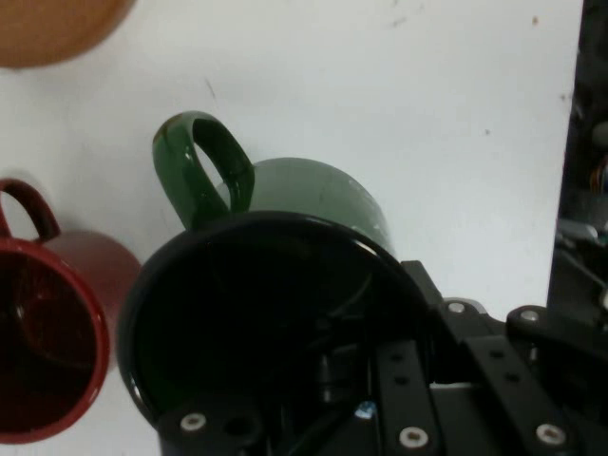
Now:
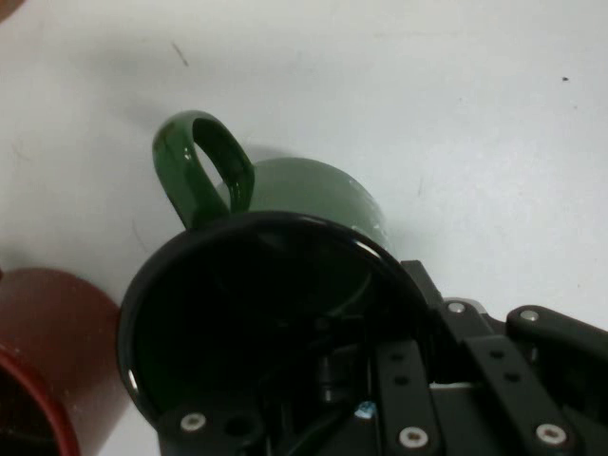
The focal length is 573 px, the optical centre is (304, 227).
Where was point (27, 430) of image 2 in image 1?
[59, 355]
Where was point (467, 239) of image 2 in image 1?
[406, 245]
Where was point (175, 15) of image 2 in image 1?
[209, 61]
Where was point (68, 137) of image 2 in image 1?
[122, 139]
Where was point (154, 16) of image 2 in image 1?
[194, 60]
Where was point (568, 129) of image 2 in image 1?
[486, 172]
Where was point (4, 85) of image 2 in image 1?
[80, 96]
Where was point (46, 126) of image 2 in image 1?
[106, 130]
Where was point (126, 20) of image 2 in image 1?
[174, 60]
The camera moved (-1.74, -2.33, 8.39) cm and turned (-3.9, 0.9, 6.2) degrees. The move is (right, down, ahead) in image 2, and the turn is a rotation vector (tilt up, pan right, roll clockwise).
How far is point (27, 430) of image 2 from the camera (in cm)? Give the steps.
Same point in image 1: (59, 355)
Lens distortion: small
With the camera's turn undone = (59, 355) rotated by (3.9, -0.9, -6.2) degrees = (65, 341)
Disparity in y = 341 − 430 = -89 px
Pixels from centre = 341 − 227 = 114 px
Depth = (focal length × move down − pixels from centre × move ahead) ÷ disparity = (573 × (-2.33) − 114 × 8.39) ÷ (-89) = (-1335.09 − 956.46) ÷ (-89) = -2291.55 ÷ (-89) = 25.7 cm
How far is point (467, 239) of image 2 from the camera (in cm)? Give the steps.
Same point in image 1: (406, 245)
Lens distortion: small
With the camera's turn undone = (406, 245) rotated by (3.9, -0.9, -6.2) degrees = (396, 195)
Disparity in x = 396 − 467 = -71 px
Pixels from centre = 396 − 304 = 92 px
Depth = (focal length × move right − pixels from centre × move ahead) ÷ disparity = (573 × (-1.74) − 92 × 8.39) ÷ (-71) = (-997.02 − 771.88) ÷ (-71) = -1768.9 ÷ (-71) = 24.9 cm
